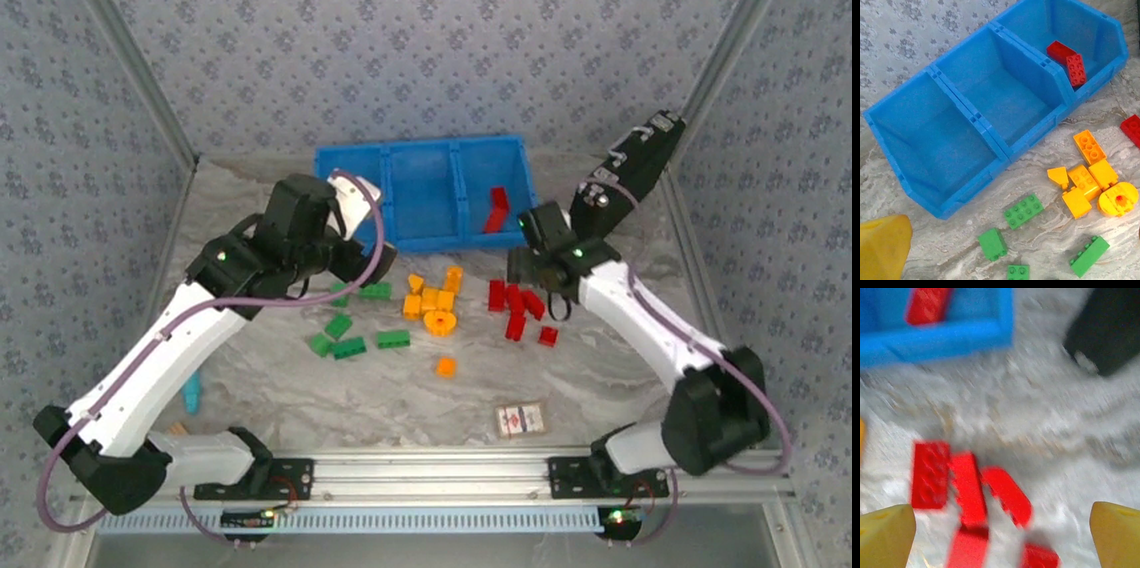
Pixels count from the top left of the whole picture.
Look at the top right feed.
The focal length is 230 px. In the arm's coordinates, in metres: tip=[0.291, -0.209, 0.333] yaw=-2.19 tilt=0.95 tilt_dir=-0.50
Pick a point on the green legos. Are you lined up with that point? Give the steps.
Green legos: pixel (1024, 210)
Where the gripper would land, going straight down: (1058, 253)
Gap right in the picture ≈ -0.050 m
Gap up in the picture ≈ 0.064 m
Picture right, in the arm's axes = (cos(yaw), sin(yaw)) = (cos(-2.19), sin(-2.19)) = (-0.580, -0.814)
Picture up, in the arm's axes = (-sin(yaw), cos(yaw)) = (0.814, -0.580)
Move = gap right · picture right + gap up · picture up = -0.050 · (-0.580, -0.814) + 0.064 · (0.814, -0.580) = (0.081, 0.004) m
Target = tip + move = (0.291, -0.209) + (0.081, 0.004) = (0.372, -0.205) m
Length of the move = √(0.081² + 0.004²) = 0.081 m
Lined up (within 0.02 m)? 0.081 ≥ 0.02, so no
